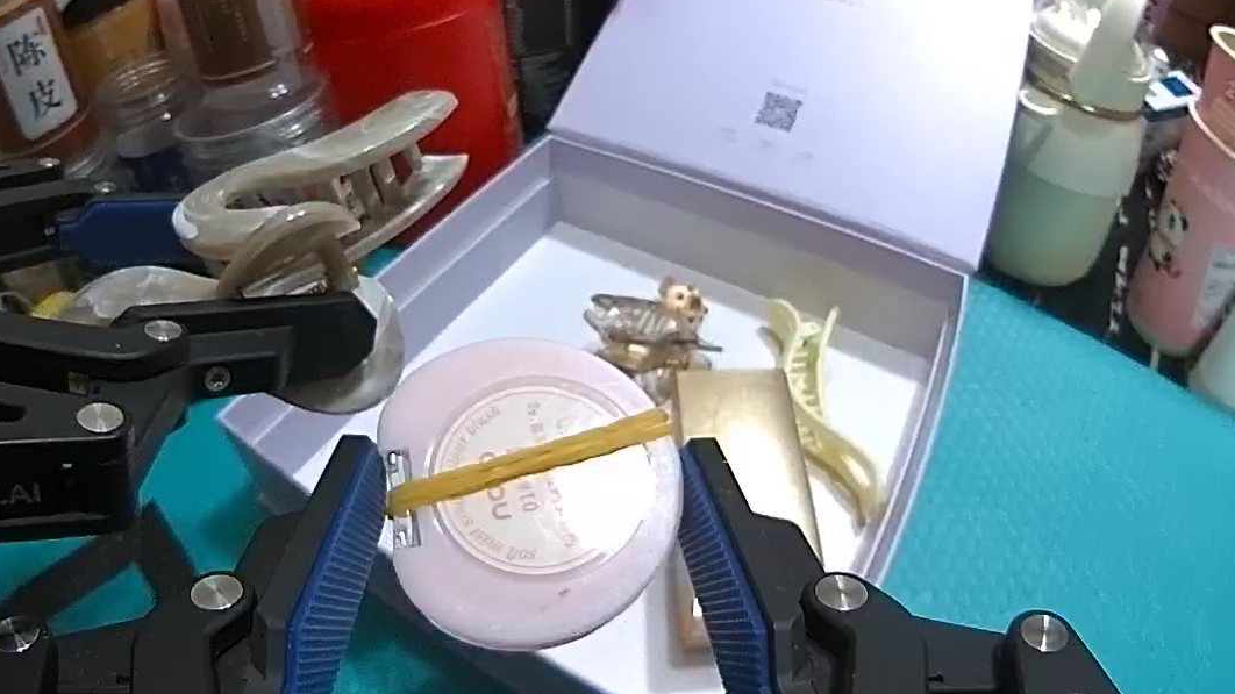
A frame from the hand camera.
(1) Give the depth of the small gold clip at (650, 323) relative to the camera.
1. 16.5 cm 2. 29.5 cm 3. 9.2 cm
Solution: 2
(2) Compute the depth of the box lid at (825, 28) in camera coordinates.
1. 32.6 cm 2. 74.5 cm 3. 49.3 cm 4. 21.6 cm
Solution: 1
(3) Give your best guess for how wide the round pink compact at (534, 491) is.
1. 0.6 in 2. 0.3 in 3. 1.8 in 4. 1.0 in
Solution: 3
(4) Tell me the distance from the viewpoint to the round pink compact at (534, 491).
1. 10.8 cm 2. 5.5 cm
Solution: 1
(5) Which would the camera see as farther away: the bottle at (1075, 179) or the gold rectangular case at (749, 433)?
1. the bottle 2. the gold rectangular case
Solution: 1
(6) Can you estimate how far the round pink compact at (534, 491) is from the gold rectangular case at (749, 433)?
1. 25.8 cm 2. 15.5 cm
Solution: 2
